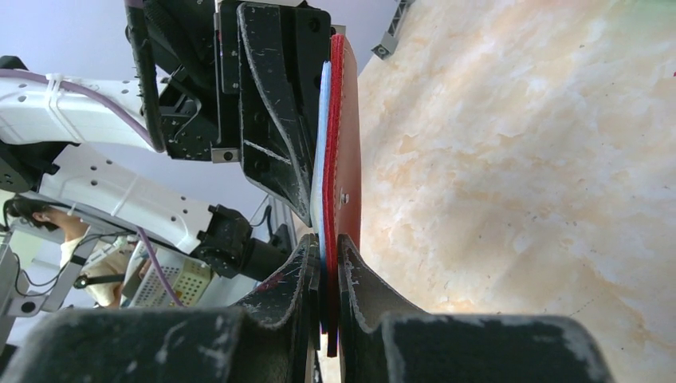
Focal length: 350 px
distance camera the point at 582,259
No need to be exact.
The z-distance from the camera to the point at 582,259 is 0.21m.

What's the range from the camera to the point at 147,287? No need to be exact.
The scene depth at the point at 147,287 is 0.88m.

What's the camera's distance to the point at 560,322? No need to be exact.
The camera is separated from the point at 560,322 by 0.03m.

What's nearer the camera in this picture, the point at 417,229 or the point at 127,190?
Of the point at 417,229 and the point at 127,190, the camera is closer to the point at 417,229.

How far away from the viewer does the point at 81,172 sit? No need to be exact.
In this image, the depth of the point at 81,172 is roughly 0.42m.

